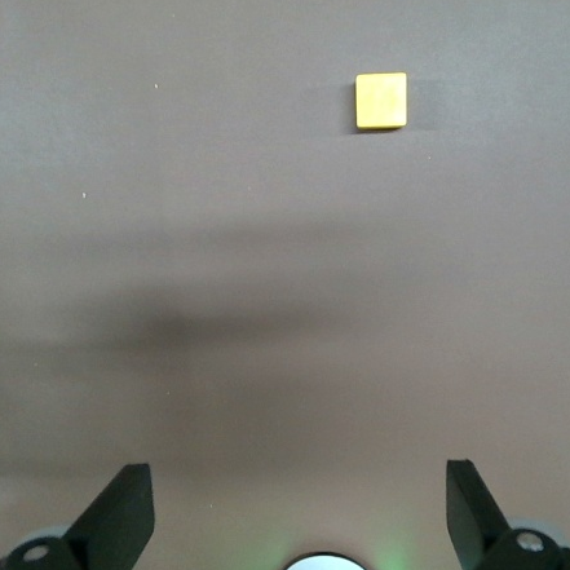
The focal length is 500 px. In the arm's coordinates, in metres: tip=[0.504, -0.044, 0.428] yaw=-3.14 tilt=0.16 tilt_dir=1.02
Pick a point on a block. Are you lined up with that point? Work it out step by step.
Block: pixel (383, 102)
Going straight down, the gripper lands at: (351, 244)
Offset right in the picture ~ 0.034 m
Offset up in the picture ~ 0.151 m
Picture right, in the arm's axes = (cos(yaw), sin(yaw)) = (cos(-3.14), sin(-3.14)) = (-1.000, -0.002)
Picture up, in the arm's axes = (-sin(yaw), cos(yaw)) = (0.002, -1.000)
Move = offset right * picture right + offset up * picture up = 0.034 * (-1.000, -0.002) + 0.151 * (0.002, -1.000) = (-0.034, -0.151) m
New position = tip + move = (0.504, -0.044) + (-0.034, -0.151) = (0.470, -0.195) m
Distance to move = sqrt((-0.034)**2 + (-0.151)**2) = 0.155 m
Lined up (within 0.02 m)? 0.155 >= 0.02, so no
